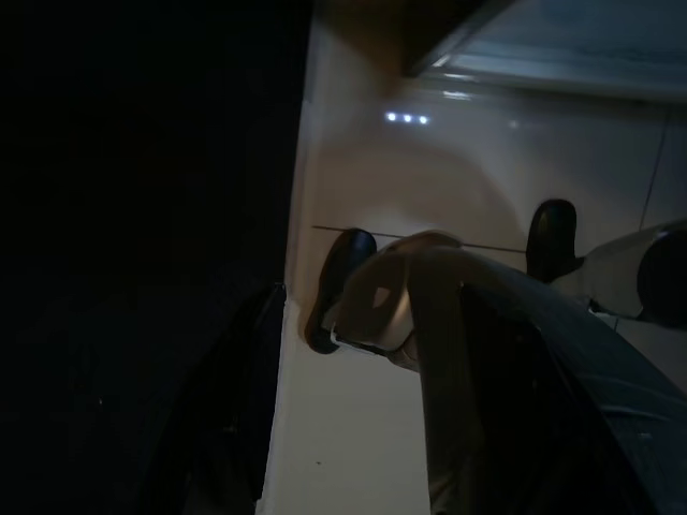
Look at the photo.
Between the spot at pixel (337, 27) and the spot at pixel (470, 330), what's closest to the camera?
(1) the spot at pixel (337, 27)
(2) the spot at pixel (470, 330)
(2) the spot at pixel (470, 330)

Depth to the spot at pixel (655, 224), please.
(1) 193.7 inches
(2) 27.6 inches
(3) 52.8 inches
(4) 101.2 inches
(2) 27.6 inches

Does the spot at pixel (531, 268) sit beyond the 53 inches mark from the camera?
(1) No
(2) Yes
(1) No

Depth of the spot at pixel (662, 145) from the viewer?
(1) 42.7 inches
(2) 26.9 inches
(2) 26.9 inches

